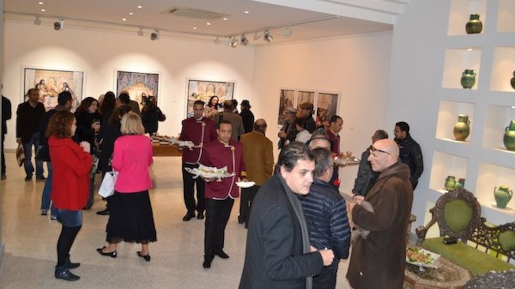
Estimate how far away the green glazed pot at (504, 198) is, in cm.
604.7
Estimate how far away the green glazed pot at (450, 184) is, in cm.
689.5
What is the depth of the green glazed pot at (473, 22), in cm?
652.7
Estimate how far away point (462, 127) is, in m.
6.730
